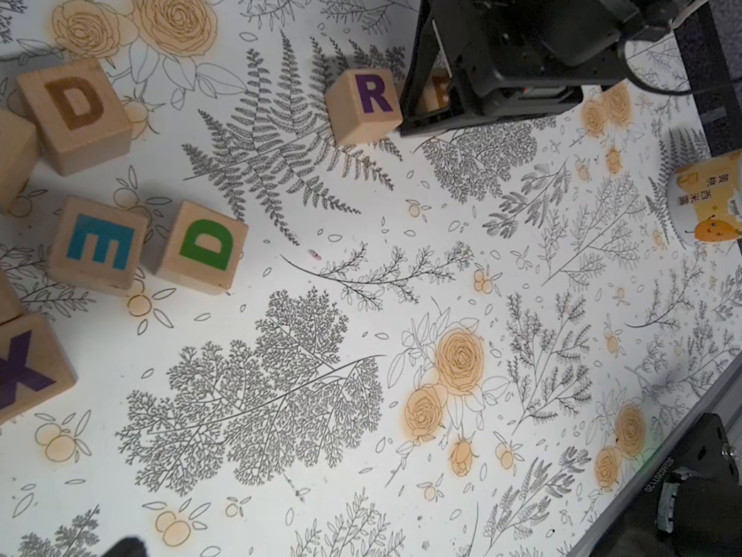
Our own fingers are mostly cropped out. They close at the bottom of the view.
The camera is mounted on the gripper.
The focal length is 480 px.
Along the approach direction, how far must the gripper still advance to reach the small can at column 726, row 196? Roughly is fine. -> Estimated 13 in.
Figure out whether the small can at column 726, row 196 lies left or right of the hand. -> I'm going with right.
